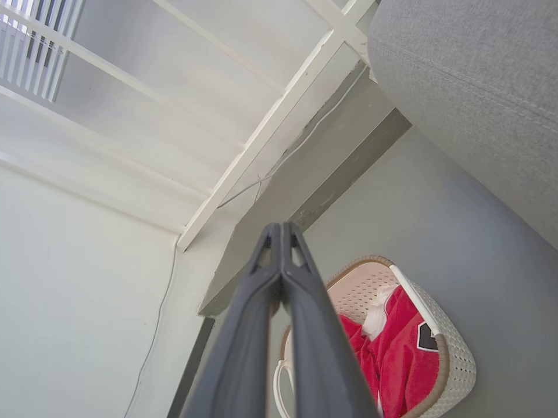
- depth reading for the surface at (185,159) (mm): 1044
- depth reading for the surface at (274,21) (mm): 834
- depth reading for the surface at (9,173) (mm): 769
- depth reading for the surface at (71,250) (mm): 852
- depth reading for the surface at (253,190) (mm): 1110
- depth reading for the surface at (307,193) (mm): 802
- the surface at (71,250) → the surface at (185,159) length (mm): 470
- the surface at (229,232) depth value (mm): 1129
